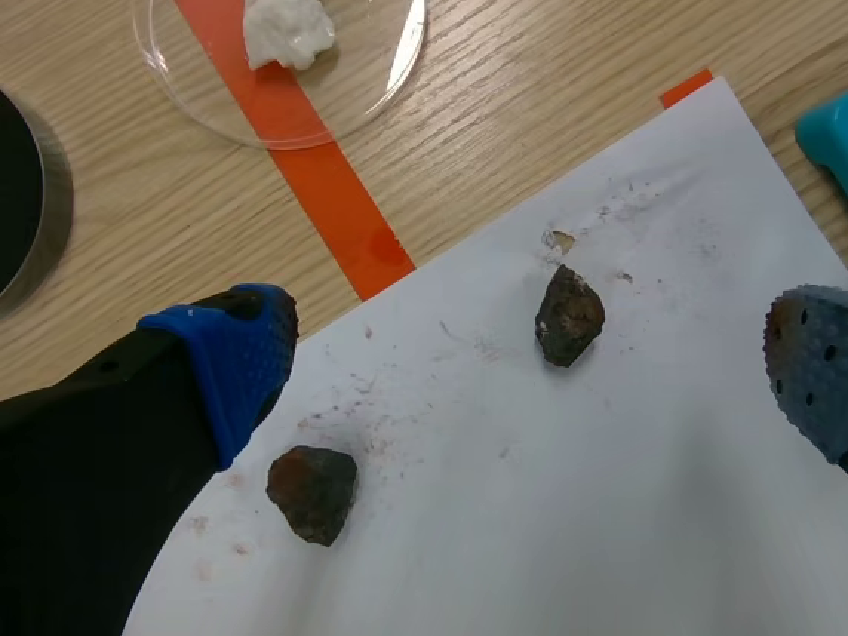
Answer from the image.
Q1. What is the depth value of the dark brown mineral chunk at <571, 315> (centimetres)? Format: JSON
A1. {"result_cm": 16.3}

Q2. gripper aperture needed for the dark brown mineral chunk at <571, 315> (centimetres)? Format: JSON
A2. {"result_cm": 2.2}

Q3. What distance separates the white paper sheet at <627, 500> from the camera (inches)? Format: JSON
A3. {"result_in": 7.1}

